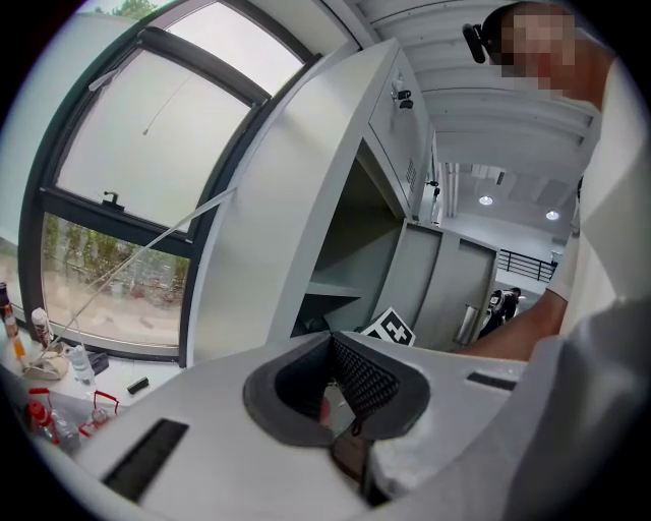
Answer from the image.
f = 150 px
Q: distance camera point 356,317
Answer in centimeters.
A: 39.4
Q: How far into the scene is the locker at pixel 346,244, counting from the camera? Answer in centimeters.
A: 46.6
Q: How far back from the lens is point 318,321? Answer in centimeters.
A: 46.1
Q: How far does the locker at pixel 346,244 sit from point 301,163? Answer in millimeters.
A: 311
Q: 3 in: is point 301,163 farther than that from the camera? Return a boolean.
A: True
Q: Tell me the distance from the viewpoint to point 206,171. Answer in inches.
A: 21.1
